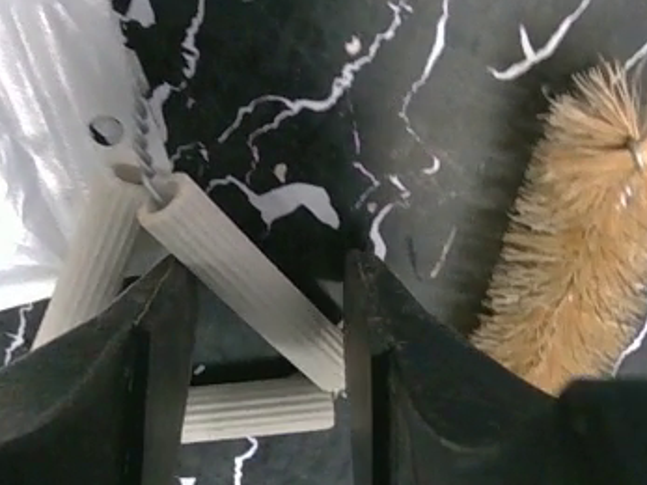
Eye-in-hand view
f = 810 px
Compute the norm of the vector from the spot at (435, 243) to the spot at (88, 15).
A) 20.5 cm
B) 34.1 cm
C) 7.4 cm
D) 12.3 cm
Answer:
C) 7.4 cm
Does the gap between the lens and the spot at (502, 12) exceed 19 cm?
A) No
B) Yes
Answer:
A) No
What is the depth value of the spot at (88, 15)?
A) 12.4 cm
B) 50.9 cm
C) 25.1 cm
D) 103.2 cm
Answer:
A) 12.4 cm
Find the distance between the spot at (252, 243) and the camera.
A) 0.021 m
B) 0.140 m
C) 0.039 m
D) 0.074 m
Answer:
B) 0.140 m
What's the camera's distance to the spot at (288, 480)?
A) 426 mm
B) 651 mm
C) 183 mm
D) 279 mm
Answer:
C) 183 mm
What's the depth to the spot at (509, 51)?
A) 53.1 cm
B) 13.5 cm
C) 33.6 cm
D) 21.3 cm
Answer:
B) 13.5 cm
